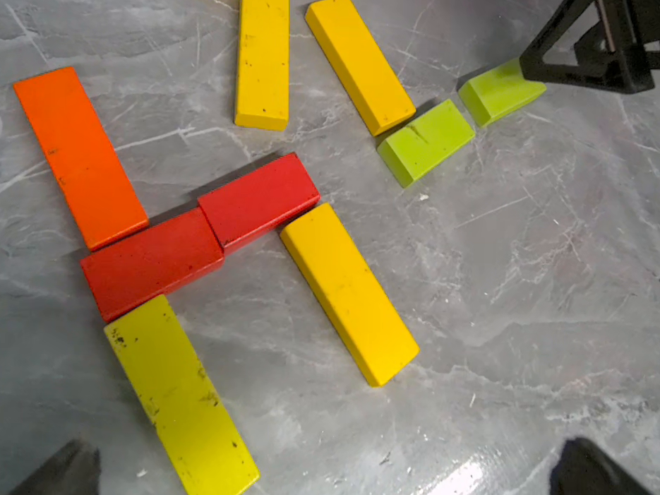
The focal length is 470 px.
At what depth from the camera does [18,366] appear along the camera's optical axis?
0.711 feet

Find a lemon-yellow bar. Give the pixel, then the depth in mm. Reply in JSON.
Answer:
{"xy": [182, 406], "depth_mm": 219}

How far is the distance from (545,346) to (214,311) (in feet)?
0.651

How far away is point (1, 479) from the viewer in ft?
0.678

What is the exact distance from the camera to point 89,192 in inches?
8.98

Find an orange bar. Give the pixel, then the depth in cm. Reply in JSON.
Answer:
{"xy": [80, 157], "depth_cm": 23.0}

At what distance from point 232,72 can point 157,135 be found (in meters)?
0.060

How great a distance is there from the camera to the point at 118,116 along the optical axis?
25.5 centimetres

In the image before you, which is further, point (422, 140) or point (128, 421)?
point (422, 140)

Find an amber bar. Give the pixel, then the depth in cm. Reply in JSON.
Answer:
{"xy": [346, 292], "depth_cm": 25.2}

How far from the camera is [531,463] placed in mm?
275

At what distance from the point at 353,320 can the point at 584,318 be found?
0.164 m

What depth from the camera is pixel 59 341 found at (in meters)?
0.223

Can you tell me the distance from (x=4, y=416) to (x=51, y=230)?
78 mm

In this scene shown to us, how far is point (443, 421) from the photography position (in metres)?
0.267

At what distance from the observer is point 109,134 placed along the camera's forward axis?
0.251 m

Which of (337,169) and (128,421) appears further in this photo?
(337,169)

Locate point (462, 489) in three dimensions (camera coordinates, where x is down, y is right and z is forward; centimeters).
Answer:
(11.7, 6.9, 26.1)

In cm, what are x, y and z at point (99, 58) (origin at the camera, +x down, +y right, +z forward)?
(-10.1, -13.0, 26.0)
